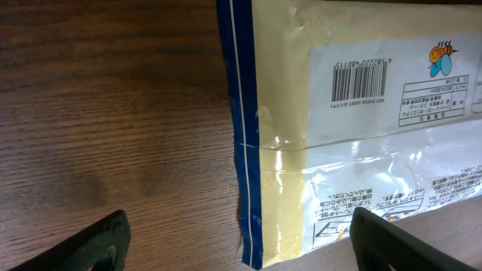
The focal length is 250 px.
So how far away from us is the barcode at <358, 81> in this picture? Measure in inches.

4.0 inches

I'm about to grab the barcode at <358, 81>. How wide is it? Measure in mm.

13 millimeters

